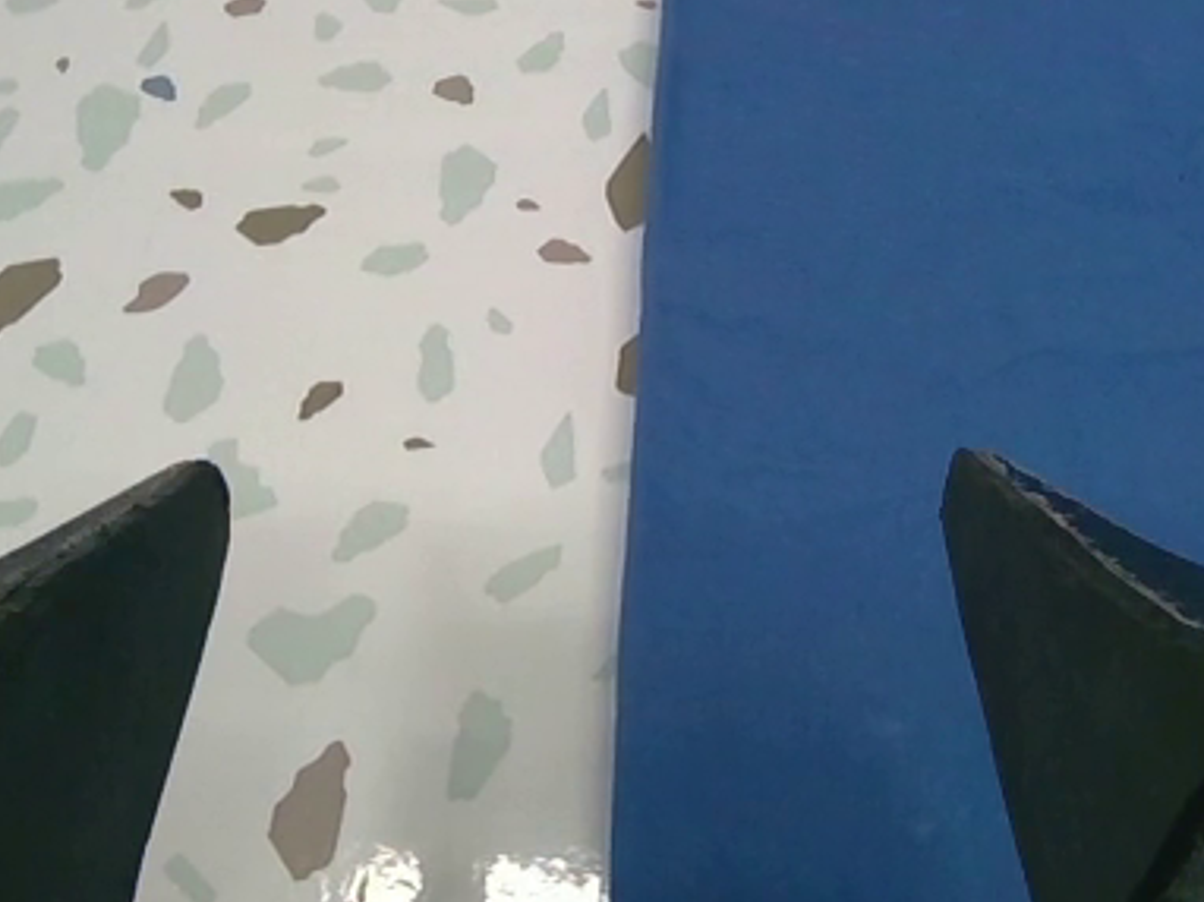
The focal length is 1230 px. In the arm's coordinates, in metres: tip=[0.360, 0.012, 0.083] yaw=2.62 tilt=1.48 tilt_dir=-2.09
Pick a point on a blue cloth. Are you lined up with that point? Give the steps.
Blue cloth: at (1151, 89)
Going straight down, the gripper lands at: (640, 680)
Error right in the image ≈ 0.114 m
Error up in the image ≈ 0.124 m
Image right, in the arm's axes = (cos(yaw), sin(yaw)) = (cos(2.62), sin(2.62)) = (-0.867, 0.498)
Image up, in the arm's axes = (-sin(yaw), cos(yaw)) = (-0.498, -0.867)
Move = error right × image right + error up × image up = 0.114 × (-0.867, 0.498) + 0.124 × (-0.498, -0.867) = (-0.161, -0.051) m
Target = tip + move = (0.360, 0.012) + (-0.161, -0.051) = (0.199, -0.039) m
Length of the move = √((-0.161)² + (-0.051)²) = 0.169 m
Lined up (within 0.02 m)? 0.169 ≥ 0.02, so no
